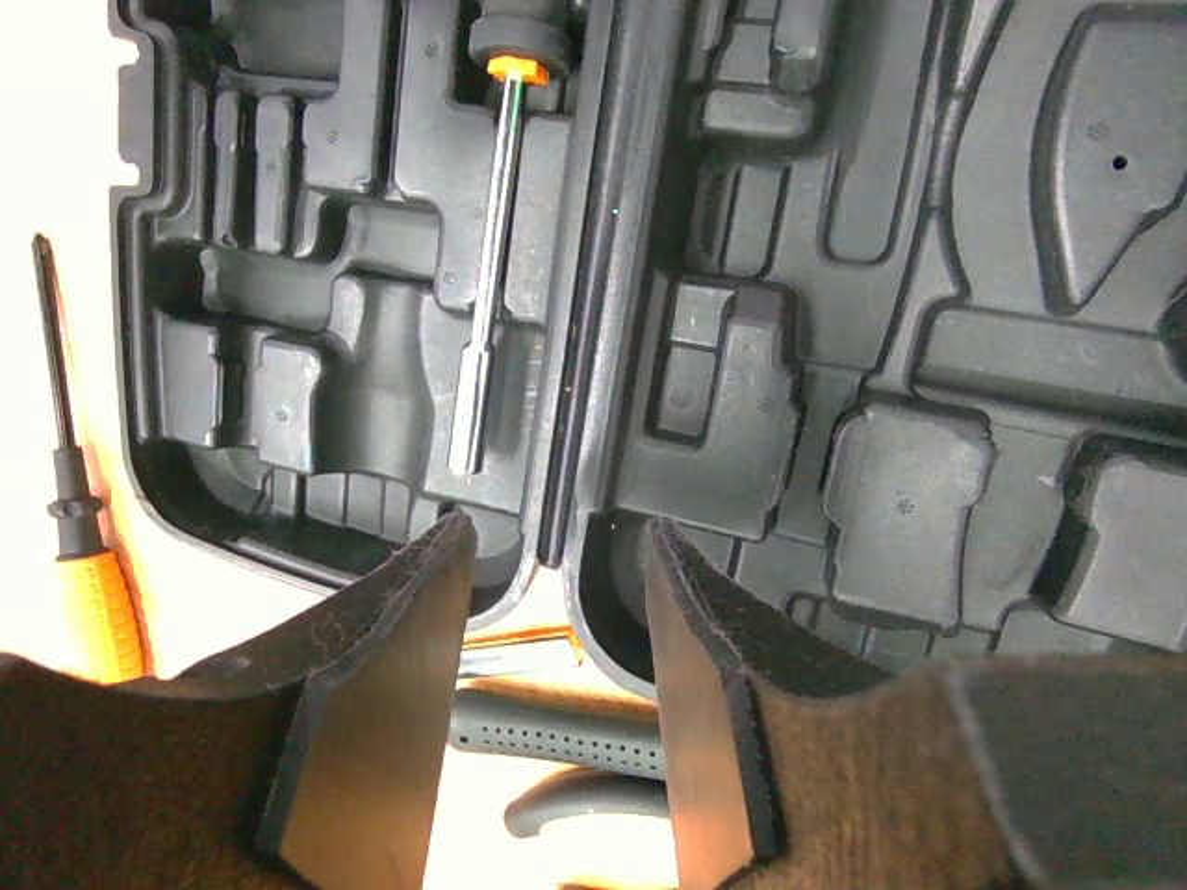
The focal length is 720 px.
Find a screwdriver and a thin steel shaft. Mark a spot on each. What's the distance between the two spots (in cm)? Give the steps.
Screwdriver: at (88, 570), depth: about 27.8 cm
Thin steel shaft: at (472, 399), depth: about 19.3 cm
Difference in the image plane: about 17.5 cm
Depth difference = 27.8 - 19.3 = 8.5 cm
Total distance = sqrt(difference in the image plane^2 + depth difference^2) = sqrt(17.5^2 + 8.5^2) = 19.5 cm
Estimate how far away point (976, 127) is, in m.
0.157
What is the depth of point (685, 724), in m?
0.092
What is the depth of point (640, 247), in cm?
17.0
